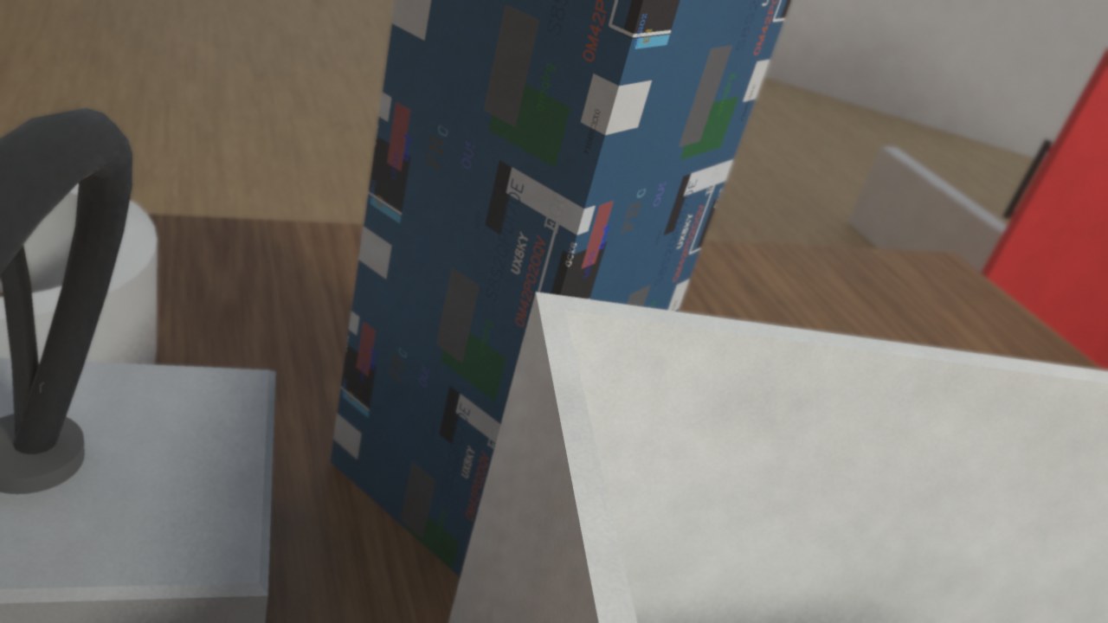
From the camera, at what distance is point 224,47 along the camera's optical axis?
2291mm

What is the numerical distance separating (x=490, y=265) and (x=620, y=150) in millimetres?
48

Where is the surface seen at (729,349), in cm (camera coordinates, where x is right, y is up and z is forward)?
(4.1, -0.9, 21.5)

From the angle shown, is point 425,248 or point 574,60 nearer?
point 574,60

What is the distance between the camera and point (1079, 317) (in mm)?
1409

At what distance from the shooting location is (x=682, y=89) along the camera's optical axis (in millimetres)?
219

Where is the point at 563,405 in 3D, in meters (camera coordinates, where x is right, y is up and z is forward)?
(0.002, -0.018, 0.174)

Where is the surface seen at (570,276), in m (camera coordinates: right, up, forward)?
(0.004, 0.009, 0.223)

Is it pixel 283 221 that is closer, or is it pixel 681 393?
pixel 681 393

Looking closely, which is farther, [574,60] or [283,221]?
[283,221]

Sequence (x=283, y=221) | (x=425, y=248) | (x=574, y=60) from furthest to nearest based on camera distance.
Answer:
(x=283, y=221) > (x=425, y=248) > (x=574, y=60)

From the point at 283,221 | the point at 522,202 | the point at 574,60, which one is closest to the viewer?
the point at 574,60

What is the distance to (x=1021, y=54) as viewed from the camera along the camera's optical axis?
308.9 cm

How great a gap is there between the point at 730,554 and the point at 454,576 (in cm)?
8.8

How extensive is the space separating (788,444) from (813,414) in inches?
0.42

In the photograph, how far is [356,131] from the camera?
2.049 meters

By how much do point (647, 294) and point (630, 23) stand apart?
0.312 feet

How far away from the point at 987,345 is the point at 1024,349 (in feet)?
0.086

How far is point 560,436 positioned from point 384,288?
0.116 meters

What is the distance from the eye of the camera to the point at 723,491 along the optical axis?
0.241 m

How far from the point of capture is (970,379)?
22.9cm

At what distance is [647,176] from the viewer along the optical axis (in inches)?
8.98

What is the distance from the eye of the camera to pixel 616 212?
225 mm
